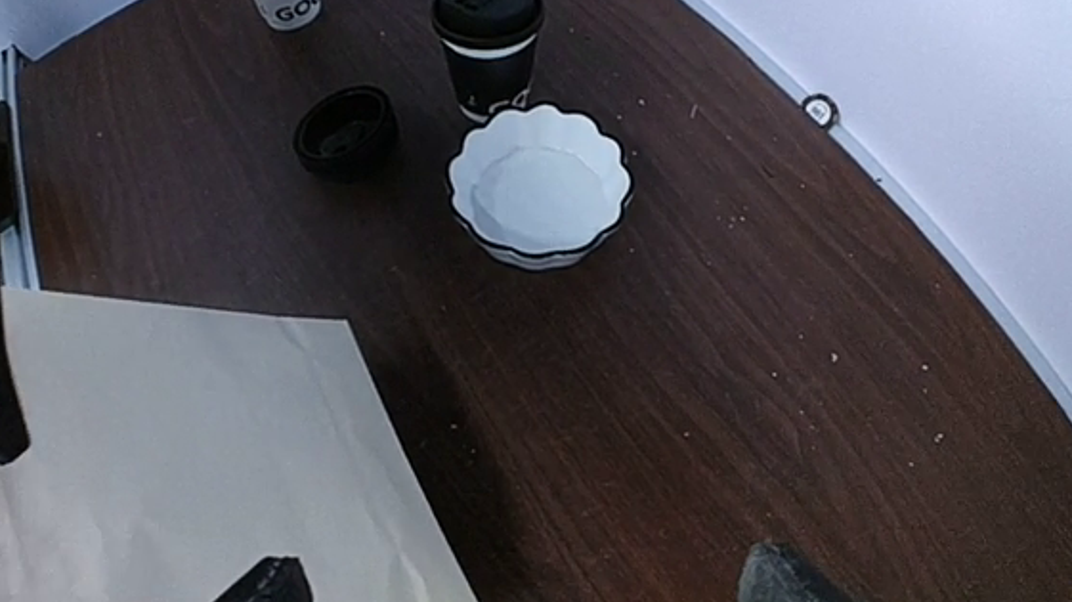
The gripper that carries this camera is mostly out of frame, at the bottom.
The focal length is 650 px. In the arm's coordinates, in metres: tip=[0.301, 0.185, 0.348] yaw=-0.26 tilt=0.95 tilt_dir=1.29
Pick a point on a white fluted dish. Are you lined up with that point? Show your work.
White fluted dish: at (541, 186)
Going straight down, the gripper lands at: (517, 592)
Error right in the image ≈ 0.024 m
Error up in the image ≈ 0.303 m
Image right, in the arm's axes = (cos(yaw), sin(yaw)) = (cos(-0.26), sin(-0.26)) = (0.966, -0.257)
Image up, in the arm's axes = (-sin(yaw), cos(yaw)) = (0.257, 0.966)
Move = error right × image right + error up × image up = 0.024 × (0.966, -0.257) + 0.303 × (0.257, 0.966) = (0.101, 0.287) m
Goal = tip + move = (0.301, 0.185) + (0.101, 0.287) = (0.402, 0.472) m
Distance to move = √(0.101² + 0.287²) = 0.304 m
Lined up (within 0.02 m)? 0.304 ≥ 0.02, so no
